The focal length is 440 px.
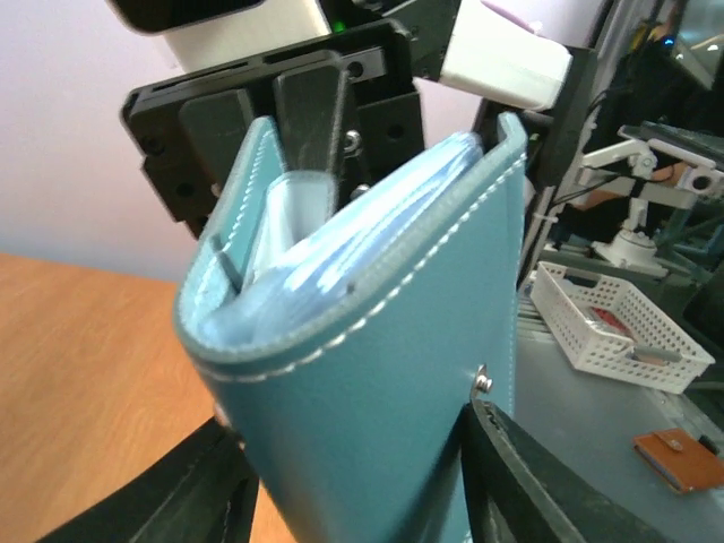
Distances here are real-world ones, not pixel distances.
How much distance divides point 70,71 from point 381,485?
763mm

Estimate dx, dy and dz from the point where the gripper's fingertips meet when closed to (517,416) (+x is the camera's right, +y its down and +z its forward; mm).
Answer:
(219, 171, 513)

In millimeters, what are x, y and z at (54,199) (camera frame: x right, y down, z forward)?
(-485, -110, 701)

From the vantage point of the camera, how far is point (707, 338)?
1861 millimetres

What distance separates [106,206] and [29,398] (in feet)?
1.125

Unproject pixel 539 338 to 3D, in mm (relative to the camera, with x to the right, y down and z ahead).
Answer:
(334, 131, 817)

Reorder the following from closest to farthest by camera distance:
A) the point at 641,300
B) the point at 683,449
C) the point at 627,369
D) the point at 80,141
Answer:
the point at 683,449, the point at 80,141, the point at 627,369, the point at 641,300

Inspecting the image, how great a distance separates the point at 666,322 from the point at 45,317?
1.016 m

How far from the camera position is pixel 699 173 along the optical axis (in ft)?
2.256

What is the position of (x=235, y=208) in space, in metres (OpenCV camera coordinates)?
(-0.021, -0.010, 0.077)

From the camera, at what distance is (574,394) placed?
0.682 meters

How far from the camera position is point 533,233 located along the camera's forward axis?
74.8cm

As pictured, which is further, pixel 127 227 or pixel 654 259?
pixel 654 259

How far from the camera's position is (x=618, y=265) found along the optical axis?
1248mm

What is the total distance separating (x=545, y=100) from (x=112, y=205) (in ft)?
2.126

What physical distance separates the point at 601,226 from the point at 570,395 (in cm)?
84.2

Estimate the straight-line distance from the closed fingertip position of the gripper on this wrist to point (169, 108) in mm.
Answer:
109

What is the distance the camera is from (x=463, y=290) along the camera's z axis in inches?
3.03

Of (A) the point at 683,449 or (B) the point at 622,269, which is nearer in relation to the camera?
(A) the point at 683,449

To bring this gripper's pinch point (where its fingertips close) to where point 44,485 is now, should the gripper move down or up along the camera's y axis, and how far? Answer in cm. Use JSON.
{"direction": "down", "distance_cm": 16.0}

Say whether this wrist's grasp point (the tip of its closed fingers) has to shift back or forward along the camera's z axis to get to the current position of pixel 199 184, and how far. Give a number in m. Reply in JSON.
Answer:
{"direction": "forward", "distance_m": 0.062}

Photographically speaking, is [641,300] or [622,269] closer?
[641,300]

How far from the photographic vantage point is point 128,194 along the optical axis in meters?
0.701

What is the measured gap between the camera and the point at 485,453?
7.3cm

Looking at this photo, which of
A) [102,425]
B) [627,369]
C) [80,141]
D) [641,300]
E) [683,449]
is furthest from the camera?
[641,300]

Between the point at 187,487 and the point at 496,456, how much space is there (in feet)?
0.151

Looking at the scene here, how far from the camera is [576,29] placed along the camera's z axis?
65.0 centimetres
